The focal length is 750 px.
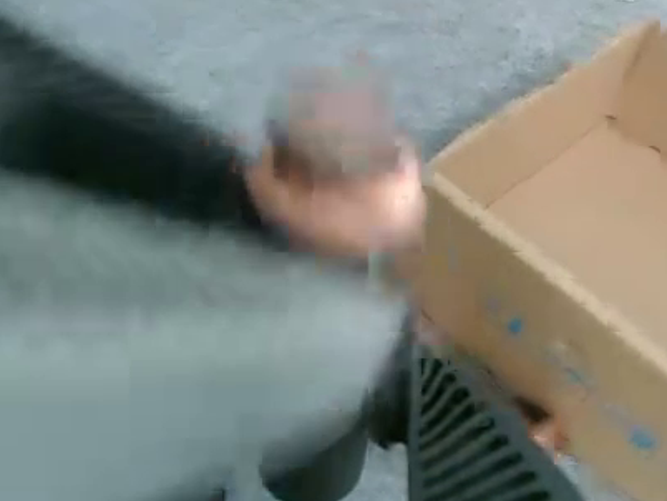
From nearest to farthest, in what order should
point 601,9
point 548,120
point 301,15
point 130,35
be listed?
point 548,120 → point 130,35 → point 301,15 → point 601,9

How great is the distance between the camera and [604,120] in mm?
324

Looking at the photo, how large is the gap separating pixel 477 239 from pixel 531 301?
22 mm

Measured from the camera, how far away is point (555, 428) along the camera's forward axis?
8.35 inches

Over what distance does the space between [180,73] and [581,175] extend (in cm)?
16.9

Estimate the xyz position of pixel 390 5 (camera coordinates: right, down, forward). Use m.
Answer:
(0.028, -0.121, 0.363)

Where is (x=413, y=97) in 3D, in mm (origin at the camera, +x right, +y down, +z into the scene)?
(35, -66, 319)

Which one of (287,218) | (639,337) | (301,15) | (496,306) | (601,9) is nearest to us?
(287,218)

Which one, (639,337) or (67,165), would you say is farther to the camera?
(639,337)

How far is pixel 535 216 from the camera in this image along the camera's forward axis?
11.05 inches

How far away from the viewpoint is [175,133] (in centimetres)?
9.9

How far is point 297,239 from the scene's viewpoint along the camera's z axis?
0.299 feet

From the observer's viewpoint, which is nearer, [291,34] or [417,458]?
[417,458]

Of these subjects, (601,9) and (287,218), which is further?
(601,9)

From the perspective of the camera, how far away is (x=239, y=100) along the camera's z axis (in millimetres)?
298

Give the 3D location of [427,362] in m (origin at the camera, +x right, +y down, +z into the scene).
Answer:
(0.015, 0.017, 0.117)

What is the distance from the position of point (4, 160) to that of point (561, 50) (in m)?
0.33

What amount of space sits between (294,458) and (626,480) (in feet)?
0.42

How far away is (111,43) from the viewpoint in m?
0.31

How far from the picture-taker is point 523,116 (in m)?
0.25

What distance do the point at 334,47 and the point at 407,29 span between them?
43 millimetres

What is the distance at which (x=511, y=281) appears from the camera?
0.20 metres

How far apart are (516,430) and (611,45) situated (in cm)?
21.8
